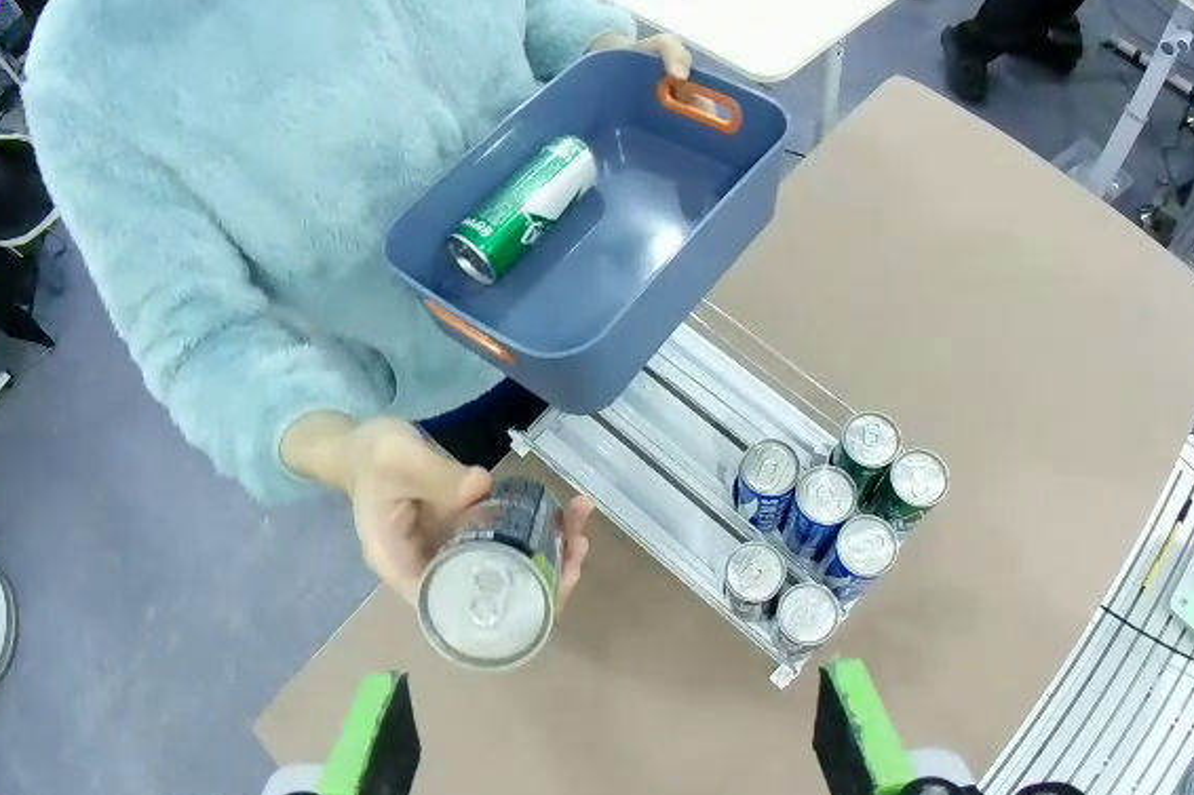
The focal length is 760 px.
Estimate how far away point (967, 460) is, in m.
0.751
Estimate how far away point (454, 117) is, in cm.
58.0
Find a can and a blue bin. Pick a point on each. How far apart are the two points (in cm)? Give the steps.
Can: pixel (517, 216), depth ≈ 55.9 cm
Blue bin: pixel (682, 197), depth ≈ 61.4 cm
Gap across the image ≈ 13.5 cm
Depth gap = 61.4 − 55.9 = 5.5 cm
Straight-line distance = √(gap across the image² + depth gap²) = √(13.5² + 5.5²) = 14.6 cm
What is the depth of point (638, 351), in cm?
52.0
